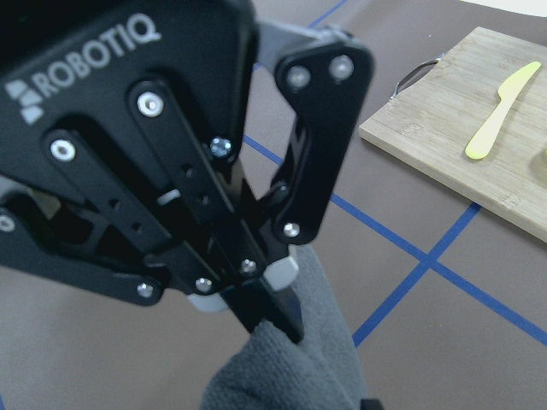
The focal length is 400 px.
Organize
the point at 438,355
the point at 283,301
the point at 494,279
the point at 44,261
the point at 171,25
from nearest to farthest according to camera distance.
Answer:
the point at 171,25 → the point at 44,261 → the point at 283,301 → the point at 438,355 → the point at 494,279

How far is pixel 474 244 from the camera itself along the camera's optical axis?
375 millimetres

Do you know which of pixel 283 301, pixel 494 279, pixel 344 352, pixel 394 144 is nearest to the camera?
pixel 283 301

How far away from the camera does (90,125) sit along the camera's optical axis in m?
0.104

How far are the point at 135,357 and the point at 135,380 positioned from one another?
0.022 m

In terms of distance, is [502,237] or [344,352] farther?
[502,237]

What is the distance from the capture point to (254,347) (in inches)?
6.09

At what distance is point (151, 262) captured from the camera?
0.431ft

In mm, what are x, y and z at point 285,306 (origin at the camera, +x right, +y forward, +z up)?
(4, 155, -40)

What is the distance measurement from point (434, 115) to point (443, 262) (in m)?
0.185

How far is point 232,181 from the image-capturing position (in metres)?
0.121

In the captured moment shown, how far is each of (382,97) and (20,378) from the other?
0.532 meters

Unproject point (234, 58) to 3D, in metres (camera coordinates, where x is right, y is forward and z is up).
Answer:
(-0.010, 0.099, 0.036)

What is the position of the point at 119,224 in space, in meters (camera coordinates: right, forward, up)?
(-0.047, 0.120, -0.006)

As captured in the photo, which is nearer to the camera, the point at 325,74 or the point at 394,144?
the point at 325,74

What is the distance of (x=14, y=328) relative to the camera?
1.470 ft

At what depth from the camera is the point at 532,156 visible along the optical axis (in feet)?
1.308

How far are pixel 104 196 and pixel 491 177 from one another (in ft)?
1.277

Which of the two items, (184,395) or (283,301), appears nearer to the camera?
(283,301)

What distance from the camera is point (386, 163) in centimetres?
45.8

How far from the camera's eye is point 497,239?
37.3 cm

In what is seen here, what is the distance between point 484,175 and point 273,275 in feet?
1.099

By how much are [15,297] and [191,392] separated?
270 mm
